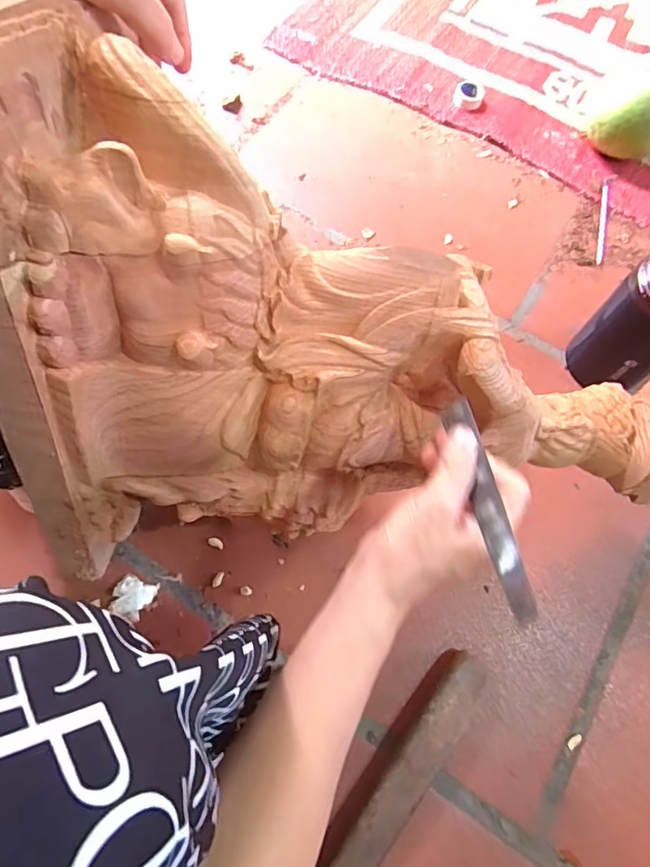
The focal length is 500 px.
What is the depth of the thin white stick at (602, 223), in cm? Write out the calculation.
Edges: (606, 181), (599, 265)
Physical size ~ 12.9 cm
Size in the image = sqrt((606 - 599)**2 + (265 - 181)**2) = 84 px
Distance = focal length * physical size / size in the image = 500 * 12.9 / 84 = 76.8 cm
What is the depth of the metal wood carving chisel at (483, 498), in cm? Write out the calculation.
Edges: (452, 402), (527, 624)
Physical size ~ 14.0 cm
Size in the image = sqrt((527 - 452)**2 + (624 - 402)**2) = 234 px
Distance = focal length * physical size / size in the image = 500 * 14.0 / 234 = 29.9 cm
